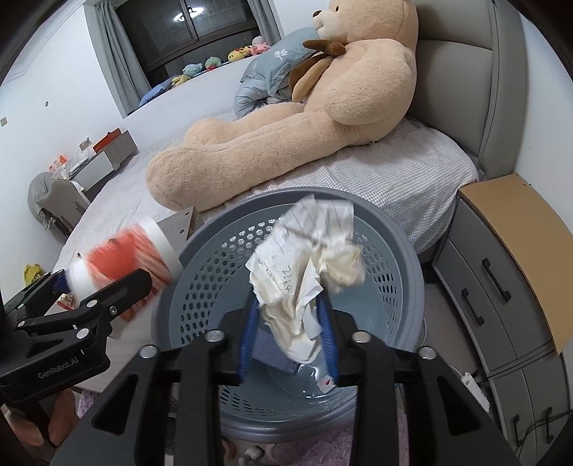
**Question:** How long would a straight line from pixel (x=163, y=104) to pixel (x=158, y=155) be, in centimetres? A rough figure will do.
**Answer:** 146 cm

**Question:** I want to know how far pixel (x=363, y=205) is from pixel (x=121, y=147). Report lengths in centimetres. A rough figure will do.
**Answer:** 192 cm

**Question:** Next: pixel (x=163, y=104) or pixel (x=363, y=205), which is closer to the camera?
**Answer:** pixel (x=363, y=205)

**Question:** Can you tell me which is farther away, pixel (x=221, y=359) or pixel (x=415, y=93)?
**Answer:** pixel (x=415, y=93)

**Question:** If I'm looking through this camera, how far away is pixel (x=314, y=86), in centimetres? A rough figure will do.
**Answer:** 56 cm

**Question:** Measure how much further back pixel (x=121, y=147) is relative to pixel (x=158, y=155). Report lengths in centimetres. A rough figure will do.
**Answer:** 86 cm

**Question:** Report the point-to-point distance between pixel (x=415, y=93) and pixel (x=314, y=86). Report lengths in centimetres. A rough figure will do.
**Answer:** 37 cm

